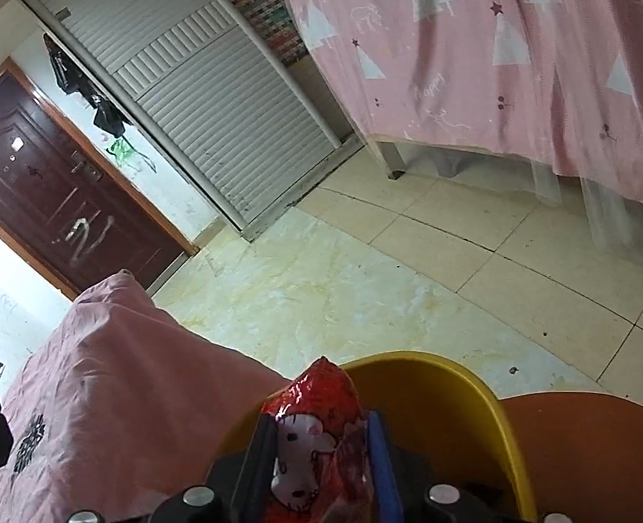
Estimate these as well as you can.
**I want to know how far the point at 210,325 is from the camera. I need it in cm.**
approximately 179.1 cm

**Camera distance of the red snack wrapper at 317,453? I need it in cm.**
approximately 10.4 cm

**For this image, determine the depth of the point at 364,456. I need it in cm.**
approximately 10.6 cm

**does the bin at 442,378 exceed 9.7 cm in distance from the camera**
yes

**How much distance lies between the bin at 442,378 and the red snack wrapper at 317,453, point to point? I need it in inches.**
approximately 4.9 in

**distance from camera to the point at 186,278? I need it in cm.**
approximately 240.4 cm

